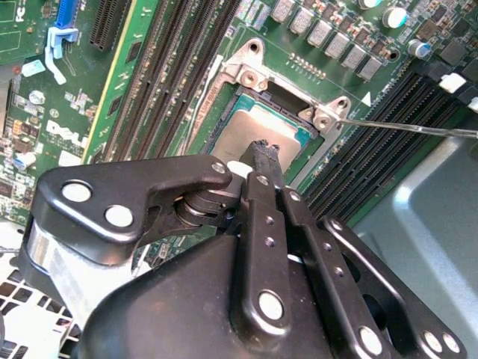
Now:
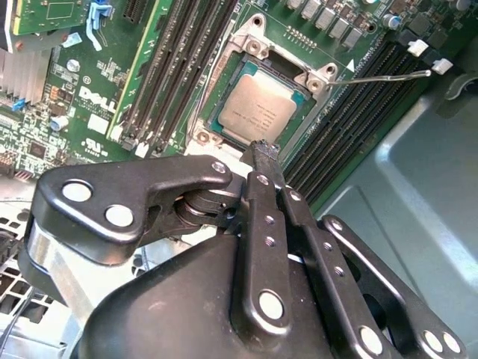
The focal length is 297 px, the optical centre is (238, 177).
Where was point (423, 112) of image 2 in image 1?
[453, 152]
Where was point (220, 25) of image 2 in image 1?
[209, 52]
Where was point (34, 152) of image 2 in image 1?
[0, 191]
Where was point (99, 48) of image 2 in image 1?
[63, 79]
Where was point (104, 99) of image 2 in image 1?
[76, 134]
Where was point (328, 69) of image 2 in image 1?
[339, 103]
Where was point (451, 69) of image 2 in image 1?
out of view
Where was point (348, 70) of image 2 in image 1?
[363, 104]
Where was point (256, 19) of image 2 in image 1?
[252, 45]
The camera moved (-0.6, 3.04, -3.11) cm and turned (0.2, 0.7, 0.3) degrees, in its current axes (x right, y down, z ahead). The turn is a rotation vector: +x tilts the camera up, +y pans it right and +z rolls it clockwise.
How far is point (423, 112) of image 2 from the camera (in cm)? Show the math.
Match in image 1: (453, 152)
Lens distortion: small
Without the rotation = (453, 152) rotated by (-0.2, -0.7, -0.3) degrees = (447, 152)
Parallax in y = 152 - 112 = 40 px
Pixels from centre = 152 - 177 = -25 px
Depth = (focal length * move down - pixels from centre * move ahead) / parallax = (297 * 3.04 - (-25) * (-3.11)) / 40 = (902.88 - 77.75) / 40 = 825.13 / 40 = 20.6 cm
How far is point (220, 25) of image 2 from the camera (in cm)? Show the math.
Match in image 1: (209, 52)
Lens distortion: small
Without the rotation = (209, 52) rotated by (-0.2, -0.7, -0.3) degrees = (205, 53)
Parallax in y = 53 - 25 = 28 px
Pixels from centre = 53 - 177 = -124 px
Depth = (focal length * move down - pixels from centre * move ahead) / parallax = (297 * 3.04 - (-124) * (-3.11)) / 28 = (902.88 - 385.64) / 28 = 517.24 / 28 = 18.5 cm
